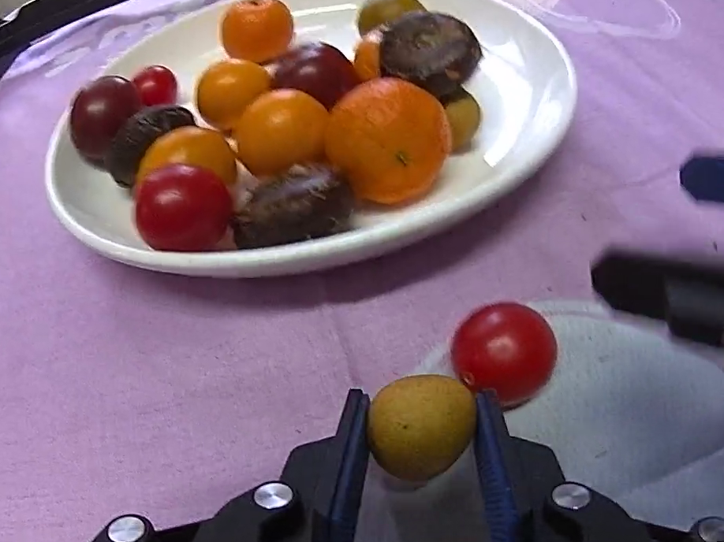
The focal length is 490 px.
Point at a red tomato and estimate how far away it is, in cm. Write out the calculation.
Position in the image: (503, 345)
Endpoints: (459, 327), (550, 374)
Span in the image = √((550 - 459)² + (374 - 327)²) = 102 px
Actual span ≈ 2.9 cm
Distance from the camera = focal length × actual span / span in the image = 490 × 2.9 / 102 = 13.9 cm
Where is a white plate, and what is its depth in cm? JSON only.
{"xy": [525, 78], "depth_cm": 22.4}
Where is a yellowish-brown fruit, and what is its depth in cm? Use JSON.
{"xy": [419, 416], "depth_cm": 10.7}
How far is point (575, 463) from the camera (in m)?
0.131
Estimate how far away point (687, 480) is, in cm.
12.5
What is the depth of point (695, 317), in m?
0.085
